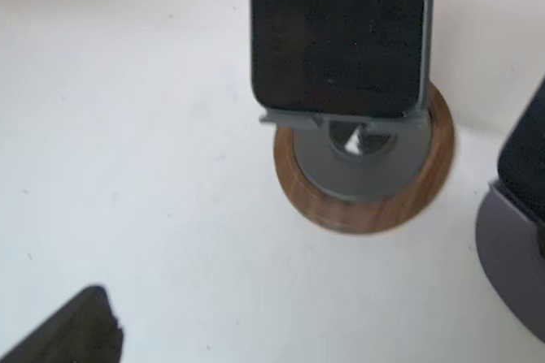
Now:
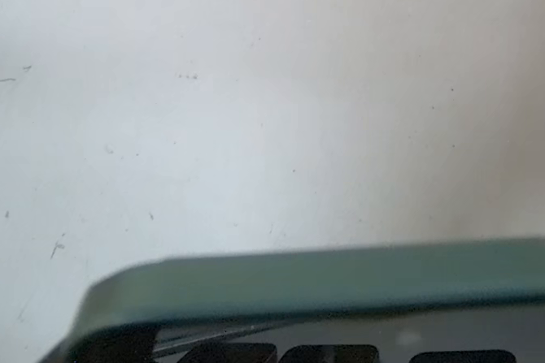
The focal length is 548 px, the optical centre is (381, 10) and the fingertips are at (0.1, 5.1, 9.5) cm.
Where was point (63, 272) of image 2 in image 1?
[170, 29]
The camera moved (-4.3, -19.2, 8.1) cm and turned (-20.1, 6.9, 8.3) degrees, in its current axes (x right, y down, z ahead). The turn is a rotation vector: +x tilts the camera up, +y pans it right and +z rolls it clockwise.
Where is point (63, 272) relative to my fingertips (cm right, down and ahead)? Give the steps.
Same point in image 1: (170, 29)
Lens distortion: small
With the camera's turn undone = (170, 29) rotated by (20.1, -6.9, -8.3) degrees = (70, -134)
Disparity in y = -134 - 272 = -406 px
Pixels from centre = -134 - 10 = -144 px
Depth = (focal length · move down - pixels from centre · move ahead) / disparity = (548 · (-19.2) - (-144) · 8.1) / (-406) = (-10521.6 - (-1166.4)) / (-406) = -9355.2 / (-406) = 23.0 cm
Right of the camera ≈ -13.4 cm
Down from the camera ≈ 10.3 cm
Offset = (right, down, depth) - fingertips = (-13.4, 10.3, 23.0) - (0.1, 5.1, 9.5) = (-13.5, 5.2, 13.5) cm
Between the fingers? no
